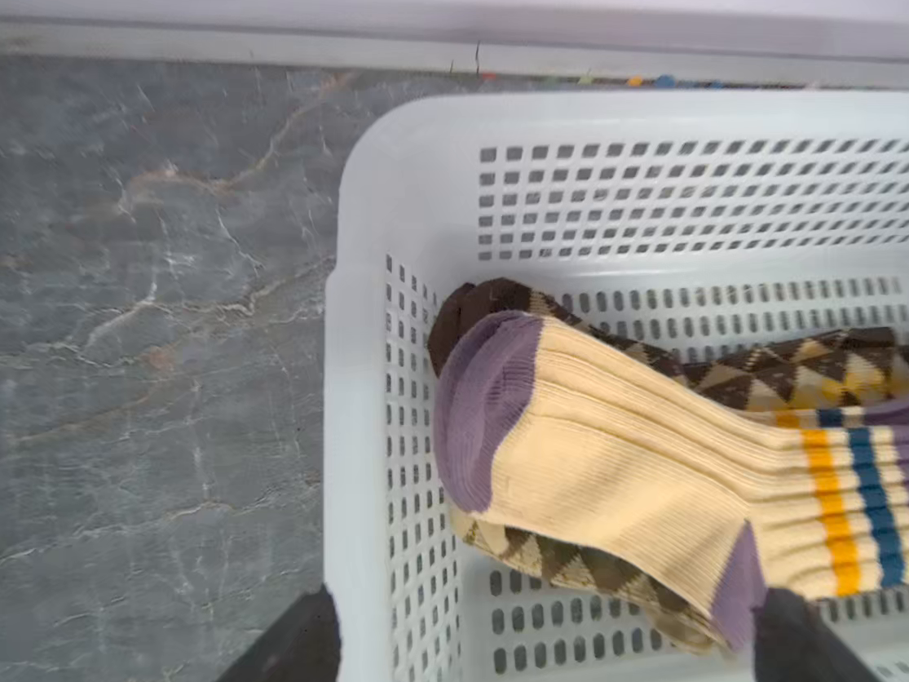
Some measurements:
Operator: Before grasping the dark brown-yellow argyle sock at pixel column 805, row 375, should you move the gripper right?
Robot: Yes
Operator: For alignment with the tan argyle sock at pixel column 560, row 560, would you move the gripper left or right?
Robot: Confirmed: right.
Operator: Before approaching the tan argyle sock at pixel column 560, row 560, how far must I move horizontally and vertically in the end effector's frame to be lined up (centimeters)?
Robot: The in-plane displacement from the gripper axis to the tan argyle sock at pixel column 560, row 560 amounts to 1.2 centimeters to the right and 12.3 centimeters down.
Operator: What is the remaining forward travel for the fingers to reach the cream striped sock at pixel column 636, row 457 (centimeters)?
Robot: That'd be 11.9 centimeters.
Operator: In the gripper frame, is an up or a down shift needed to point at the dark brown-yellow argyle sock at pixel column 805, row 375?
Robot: You'd move down.
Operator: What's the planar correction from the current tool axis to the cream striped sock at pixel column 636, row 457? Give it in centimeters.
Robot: The gripper should go 4.3 centimeters to the right and 6.7 centimeters down.
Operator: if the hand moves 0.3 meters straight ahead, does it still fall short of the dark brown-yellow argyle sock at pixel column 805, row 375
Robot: No
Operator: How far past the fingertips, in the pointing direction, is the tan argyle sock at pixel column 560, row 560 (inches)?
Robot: About 4.6 inches, forward only.
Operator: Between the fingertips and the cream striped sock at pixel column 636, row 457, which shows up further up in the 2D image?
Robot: In the 2D image, the cream striped sock at pixel column 636, row 457 appears further up.
